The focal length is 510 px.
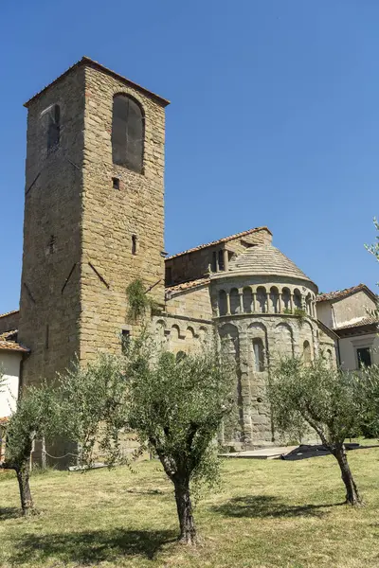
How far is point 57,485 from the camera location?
1519 centimetres

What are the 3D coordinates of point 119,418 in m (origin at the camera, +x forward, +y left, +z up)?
(8.89, 1.22, -2.36)

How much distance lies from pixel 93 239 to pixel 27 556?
13.5 metres

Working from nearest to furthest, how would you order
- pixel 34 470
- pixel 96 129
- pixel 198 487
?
1. pixel 198 487
2. pixel 34 470
3. pixel 96 129

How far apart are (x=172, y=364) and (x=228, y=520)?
3.66 metres

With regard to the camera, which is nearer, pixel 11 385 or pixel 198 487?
pixel 198 487

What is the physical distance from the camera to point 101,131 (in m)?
21.9

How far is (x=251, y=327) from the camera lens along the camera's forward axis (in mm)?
23406

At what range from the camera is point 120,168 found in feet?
73.3

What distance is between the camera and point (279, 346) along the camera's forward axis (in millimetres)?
23422

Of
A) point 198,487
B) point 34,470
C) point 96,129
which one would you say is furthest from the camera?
point 96,129

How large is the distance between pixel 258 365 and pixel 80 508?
498 inches

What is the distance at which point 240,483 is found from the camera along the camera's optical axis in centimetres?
1461

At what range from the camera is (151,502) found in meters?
12.4

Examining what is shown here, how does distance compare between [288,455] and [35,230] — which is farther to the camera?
[35,230]

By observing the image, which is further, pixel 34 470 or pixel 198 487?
pixel 34 470

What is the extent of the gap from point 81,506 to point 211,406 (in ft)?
17.6

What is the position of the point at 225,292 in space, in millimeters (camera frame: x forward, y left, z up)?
(24094, -1727, -426)

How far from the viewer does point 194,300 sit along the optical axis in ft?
77.0

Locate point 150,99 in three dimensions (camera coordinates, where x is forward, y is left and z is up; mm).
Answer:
(24625, 1902, 8916)

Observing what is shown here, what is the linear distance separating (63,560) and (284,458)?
486 inches

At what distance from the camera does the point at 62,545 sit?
8.91m

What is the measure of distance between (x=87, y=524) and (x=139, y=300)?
38.3 ft
